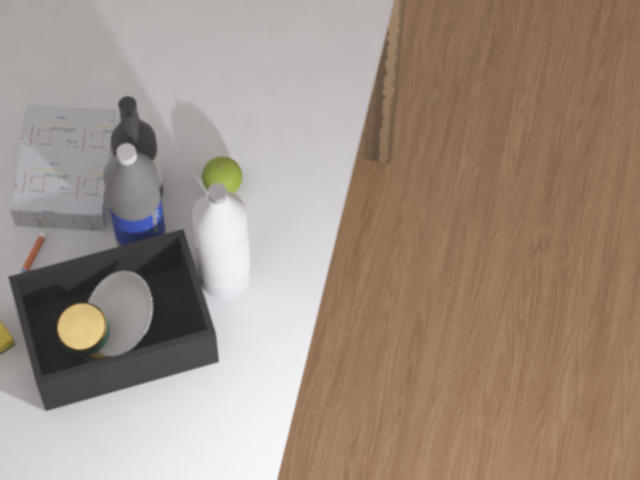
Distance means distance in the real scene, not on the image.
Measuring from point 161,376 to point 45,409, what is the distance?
7.83 inches

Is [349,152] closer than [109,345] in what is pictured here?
No

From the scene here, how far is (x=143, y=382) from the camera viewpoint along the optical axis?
122.72 inches

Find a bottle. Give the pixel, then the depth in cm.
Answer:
(221, 242), 299.6 cm

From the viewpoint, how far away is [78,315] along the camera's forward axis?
307.6 centimetres

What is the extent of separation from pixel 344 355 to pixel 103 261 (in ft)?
3.20

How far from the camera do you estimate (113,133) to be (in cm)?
310.5

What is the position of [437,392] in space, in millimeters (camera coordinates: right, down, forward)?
(247, 321, 3931)

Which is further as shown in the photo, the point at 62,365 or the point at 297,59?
the point at 297,59

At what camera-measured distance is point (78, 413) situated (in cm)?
309.8

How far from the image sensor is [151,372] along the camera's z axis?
10.139 feet

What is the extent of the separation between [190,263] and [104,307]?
0.17 m

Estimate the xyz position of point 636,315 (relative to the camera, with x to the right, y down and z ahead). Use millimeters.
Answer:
(680, 162, 4013)

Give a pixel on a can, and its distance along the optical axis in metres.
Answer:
(83, 329), 3.068 metres

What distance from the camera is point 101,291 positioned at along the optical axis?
10.268ft

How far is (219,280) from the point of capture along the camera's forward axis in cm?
312.5

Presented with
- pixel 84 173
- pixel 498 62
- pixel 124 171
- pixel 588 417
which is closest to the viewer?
pixel 124 171

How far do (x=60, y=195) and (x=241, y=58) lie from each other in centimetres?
44.2

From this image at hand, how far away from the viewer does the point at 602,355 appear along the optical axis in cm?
397.1
